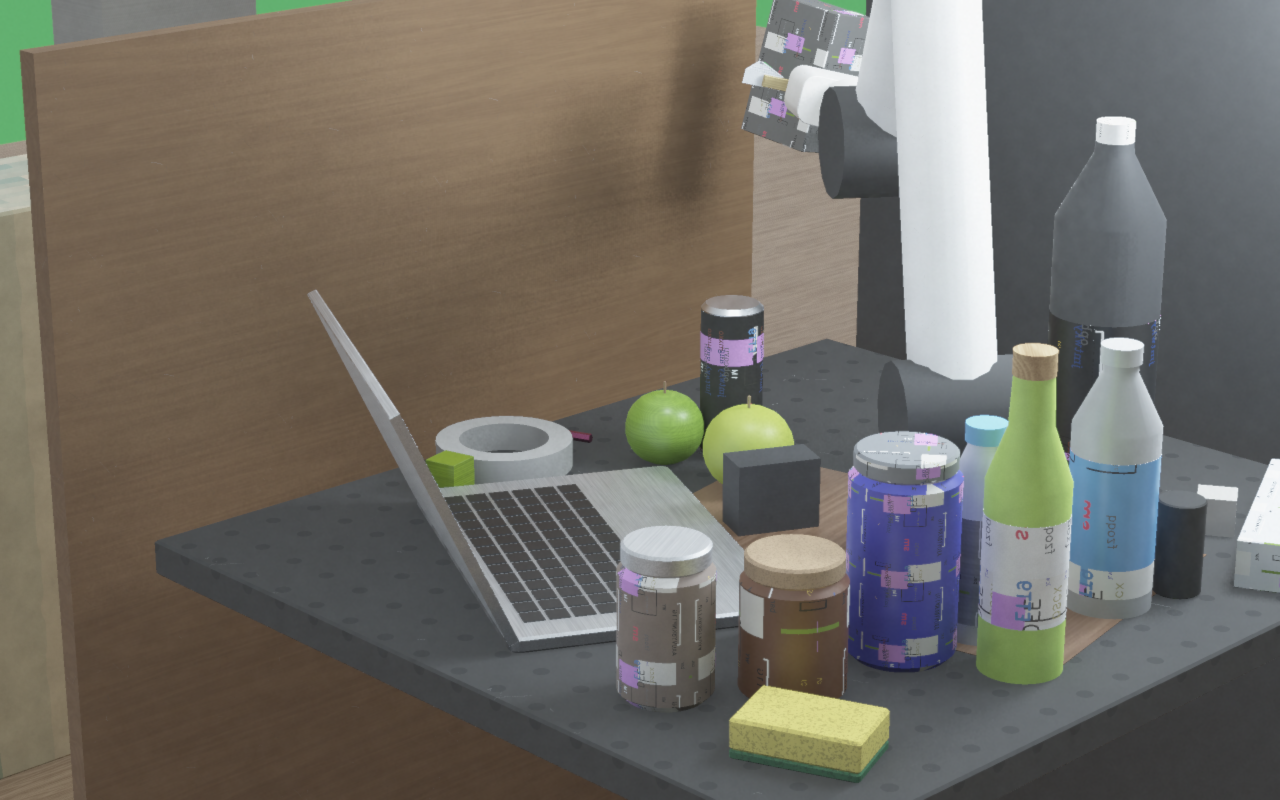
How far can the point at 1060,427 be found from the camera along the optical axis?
2.127 metres

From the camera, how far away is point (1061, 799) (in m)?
2.566

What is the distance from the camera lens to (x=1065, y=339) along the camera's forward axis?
2.103 meters

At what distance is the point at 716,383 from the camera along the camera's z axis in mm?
2219

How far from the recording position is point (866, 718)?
5.563ft

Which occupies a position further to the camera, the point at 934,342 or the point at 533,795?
the point at 533,795

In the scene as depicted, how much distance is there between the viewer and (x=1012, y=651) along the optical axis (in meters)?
1.807

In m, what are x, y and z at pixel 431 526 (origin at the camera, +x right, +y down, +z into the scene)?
(-0.165, 0.100, 2.088)

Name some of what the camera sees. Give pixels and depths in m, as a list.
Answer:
- jar [665, 619]: 1.742 m
- cube [1220, 509]: 2.072 m

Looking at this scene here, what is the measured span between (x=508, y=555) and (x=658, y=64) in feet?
2.181

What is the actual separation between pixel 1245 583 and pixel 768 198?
13.641 ft

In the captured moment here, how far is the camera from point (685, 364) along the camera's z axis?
102.91 inches

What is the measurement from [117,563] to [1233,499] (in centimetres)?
90.7

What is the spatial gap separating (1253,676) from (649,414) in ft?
2.011

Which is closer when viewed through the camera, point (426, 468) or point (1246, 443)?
point (426, 468)

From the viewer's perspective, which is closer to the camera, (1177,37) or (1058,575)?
(1058,575)

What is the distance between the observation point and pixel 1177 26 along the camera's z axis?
2.273 m

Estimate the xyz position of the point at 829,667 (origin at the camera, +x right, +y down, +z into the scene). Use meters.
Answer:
(0.126, 0.178, 1.762)
